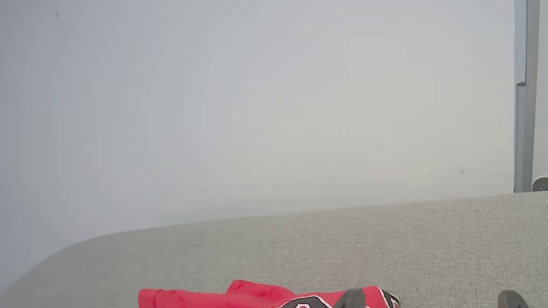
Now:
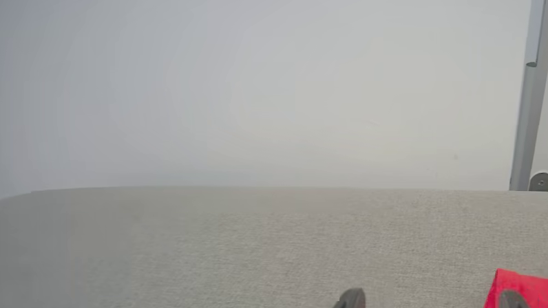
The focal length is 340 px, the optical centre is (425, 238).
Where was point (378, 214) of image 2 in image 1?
[403, 221]
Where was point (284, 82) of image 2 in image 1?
[308, 121]
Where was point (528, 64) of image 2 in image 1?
[518, 84]
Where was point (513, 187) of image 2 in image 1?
[517, 190]
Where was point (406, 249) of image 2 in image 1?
[431, 246]
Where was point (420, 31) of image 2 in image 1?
[422, 66]
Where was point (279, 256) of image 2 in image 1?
[326, 262]
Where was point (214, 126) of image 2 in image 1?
[248, 165]
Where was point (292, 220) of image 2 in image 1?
[331, 234]
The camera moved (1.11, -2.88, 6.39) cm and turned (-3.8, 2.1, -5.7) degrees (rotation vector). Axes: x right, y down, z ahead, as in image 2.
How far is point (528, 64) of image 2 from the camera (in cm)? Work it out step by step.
Match in image 1: (518, 84)
Lens distortion: small
Corrected for the turn = (518, 84) rotated by (3.8, -2.1, 5.7) degrees = (524, 68)
Shift in x = 524 - 528 = -4 px, too small to triangulate
Depth by eye ≈ 53.2 cm
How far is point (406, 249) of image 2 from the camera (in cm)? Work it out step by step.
Match in image 1: (431, 246)
Lens distortion: small
Corrected for the turn = (431, 246) rotated by (3.8, -2.1, 5.7) degrees = (419, 223)
Shift in y = 223 - 249 = -26 px
Pixels from centre = 223 - 238 = -15 px
Depth = (focal length × move down - pixels from centre × move ahead) / shift = (340 × (-2.88) - (-15) × 6.39) / (-26) = (-979.2 - (-95.85)) / (-26) = -883.35 / (-26) = 34.0 cm
